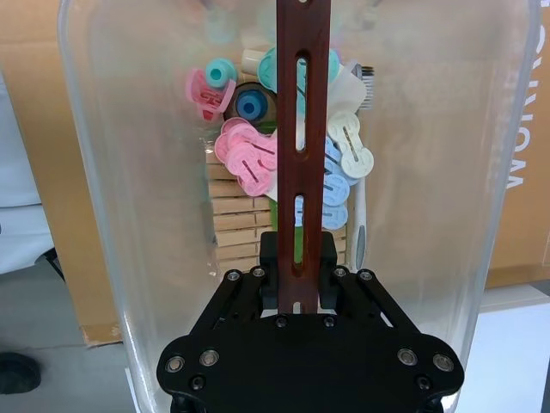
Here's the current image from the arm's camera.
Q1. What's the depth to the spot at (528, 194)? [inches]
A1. 15.1 inches, roughly.

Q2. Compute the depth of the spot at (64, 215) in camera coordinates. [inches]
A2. 13.2 inches from the camera.

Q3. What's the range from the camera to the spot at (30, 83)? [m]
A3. Roughly 0.297 metres from the viewpoint.

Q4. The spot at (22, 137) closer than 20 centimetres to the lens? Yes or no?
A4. no

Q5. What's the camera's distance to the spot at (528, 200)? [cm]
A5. About 38.7 centimetres.

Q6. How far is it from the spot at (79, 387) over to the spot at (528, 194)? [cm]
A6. Close to 117.4 centimetres.

